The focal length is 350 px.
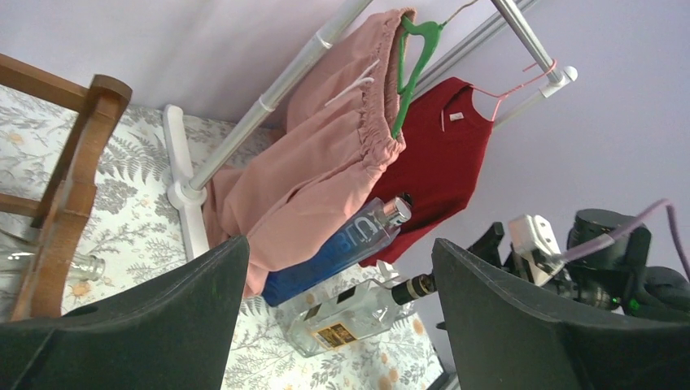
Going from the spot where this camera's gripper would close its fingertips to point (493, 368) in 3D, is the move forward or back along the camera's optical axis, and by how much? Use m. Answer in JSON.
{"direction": "back", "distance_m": 0.061}

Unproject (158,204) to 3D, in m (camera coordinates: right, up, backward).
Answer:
(-0.307, -0.009, -0.565)

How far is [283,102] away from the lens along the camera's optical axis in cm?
79.1

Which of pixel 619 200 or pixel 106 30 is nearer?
pixel 106 30

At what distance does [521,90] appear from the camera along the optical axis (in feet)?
2.57

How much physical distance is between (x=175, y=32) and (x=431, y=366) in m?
0.89

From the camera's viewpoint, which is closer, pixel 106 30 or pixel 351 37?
pixel 106 30

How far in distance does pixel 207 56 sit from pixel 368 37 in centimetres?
27.9

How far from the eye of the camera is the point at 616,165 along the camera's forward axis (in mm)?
715

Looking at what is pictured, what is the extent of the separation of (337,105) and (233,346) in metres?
0.40

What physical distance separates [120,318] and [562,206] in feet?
2.89

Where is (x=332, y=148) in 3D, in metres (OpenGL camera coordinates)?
(-0.019, 0.067, -0.462)

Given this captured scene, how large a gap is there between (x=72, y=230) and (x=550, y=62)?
0.66 m

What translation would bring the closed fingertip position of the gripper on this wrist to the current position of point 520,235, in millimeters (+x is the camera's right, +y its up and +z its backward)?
(186, -20, -219)

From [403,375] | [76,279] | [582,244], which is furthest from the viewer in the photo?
[403,375]

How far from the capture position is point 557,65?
77.2 centimetres

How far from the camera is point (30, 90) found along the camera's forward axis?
0.28 meters

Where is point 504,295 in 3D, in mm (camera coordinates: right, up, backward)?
(38, -24, -85)

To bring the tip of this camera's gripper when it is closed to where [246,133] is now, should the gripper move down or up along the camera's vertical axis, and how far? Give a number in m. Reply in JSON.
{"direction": "up", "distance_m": 0.110}

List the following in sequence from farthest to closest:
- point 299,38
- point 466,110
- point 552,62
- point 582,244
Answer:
point 466,110
point 299,38
point 552,62
point 582,244

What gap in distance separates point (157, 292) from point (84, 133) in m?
0.27

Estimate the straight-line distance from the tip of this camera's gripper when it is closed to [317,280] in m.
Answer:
0.43

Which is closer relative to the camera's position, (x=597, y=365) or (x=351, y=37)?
(x=597, y=365)

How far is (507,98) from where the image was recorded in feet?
2.65

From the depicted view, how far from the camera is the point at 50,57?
491 millimetres

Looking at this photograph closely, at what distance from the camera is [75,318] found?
64 millimetres

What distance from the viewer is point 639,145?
69.0cm
